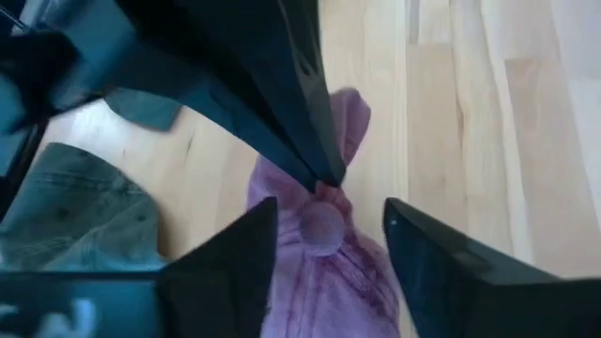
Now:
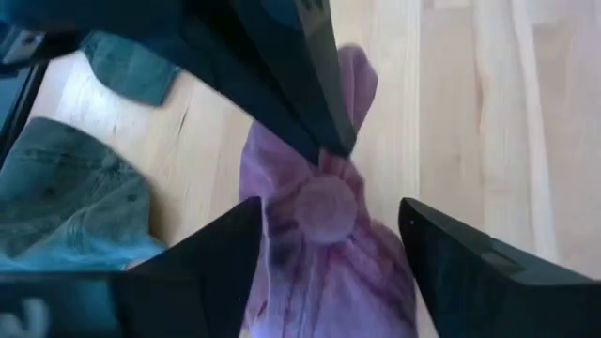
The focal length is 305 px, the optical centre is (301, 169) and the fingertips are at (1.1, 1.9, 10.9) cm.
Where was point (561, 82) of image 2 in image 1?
[532, 110]
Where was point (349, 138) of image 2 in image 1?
[340, 172]
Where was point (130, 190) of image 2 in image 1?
[138, 210]
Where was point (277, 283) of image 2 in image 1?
[282, 288]
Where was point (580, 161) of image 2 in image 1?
[552, 181]
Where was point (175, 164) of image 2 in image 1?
[182, 186]
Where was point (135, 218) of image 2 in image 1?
[145, 237]
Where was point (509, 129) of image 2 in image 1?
[488, 152]
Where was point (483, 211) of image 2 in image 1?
[467, 227]
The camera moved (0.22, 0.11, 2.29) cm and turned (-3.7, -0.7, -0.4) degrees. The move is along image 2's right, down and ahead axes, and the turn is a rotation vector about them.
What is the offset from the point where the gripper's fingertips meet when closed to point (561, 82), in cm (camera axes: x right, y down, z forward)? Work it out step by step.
Match in image 1: (532, 110)
Lens distortion: small
With the camera's turn undone = (532, 110) rotated by (3.7, 0.7, 0.4) degrees = (542, 90)
Disparity in x = 542 - 561 = -19 px
Pixels from centre = 542 - 301 = 241 px
Depth = (focal length * move right - pixels from centre * move ahead) / disparity = (305 * 0.22 - 241 * 2.29) / (-19) = (67.1 - 551.89) / (-19) = -484.79 / (-19) = 25.5 cm
Right of the camera ≈ 22.0 cm
Down from the camera ≈ -7.4 cm
Offset = (right, down, depth) - fingertips = (22.0, -7.4, 25.5) - (1.1, 1.9, 10.9) = (20.9, -9.3, 14.6) cm
Would closing now pinch that exact spot? no
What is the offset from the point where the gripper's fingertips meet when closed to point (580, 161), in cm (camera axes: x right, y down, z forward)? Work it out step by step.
Match in image 1: (552, 181)
Lens distortion: small
With the camera's turn undone = (552, 181) rotated by (3.7, 0.7, 0.4) degrees = (558, 163)
Disparity in x = 558 - 580 = -22 px
Pixels from centre = 558 - 301 = 257 px
Depth = (focal length * move right - pixels from centre * move ahead) / disparity = (305 * 0.22 - 257 * 2.29) / (-22) = (67.1 - 588.53) / (-22) = -521.43 / (-22) = 23.7 cm
Right of the camera ≈ 22.0 cm
Down from the camera ≈ -0.6 cm
Offset = (right, down, depth) - fingertips = (22.0, -0.6, 23.7) - (1.1, 1.9, 10.9) = (20.9, -2.5, 12.8) cm
Would closing now pinch that exact spot? no
